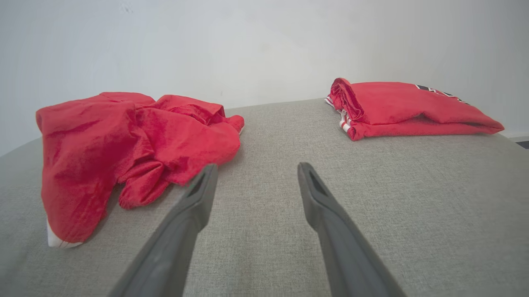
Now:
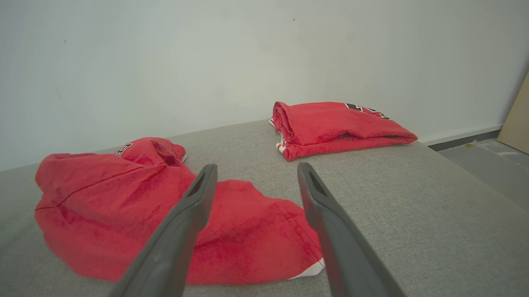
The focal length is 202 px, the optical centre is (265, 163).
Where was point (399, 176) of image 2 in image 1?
[485, 167]
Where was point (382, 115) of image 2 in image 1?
[460, 100]
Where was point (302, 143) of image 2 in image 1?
[371, 122]
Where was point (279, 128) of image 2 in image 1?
[341, 105]
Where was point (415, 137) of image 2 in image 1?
[501, 128]
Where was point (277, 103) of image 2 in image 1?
[338, 79]
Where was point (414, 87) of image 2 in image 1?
[487, 76]
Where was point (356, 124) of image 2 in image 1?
[434, 107]
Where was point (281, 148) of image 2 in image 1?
[345, 126]
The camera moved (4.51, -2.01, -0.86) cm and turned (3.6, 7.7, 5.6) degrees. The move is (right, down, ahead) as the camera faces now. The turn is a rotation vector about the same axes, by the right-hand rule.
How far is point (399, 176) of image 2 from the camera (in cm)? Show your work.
Same point in image 1: (485, 167)
Lens distortion: too large to triangulate
Depth ~ 25.4 cm
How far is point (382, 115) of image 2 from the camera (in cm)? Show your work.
Same point in image 1: (460, 100)
Lens distortion: too large to triangulate
Depth ~ 36.7 cm
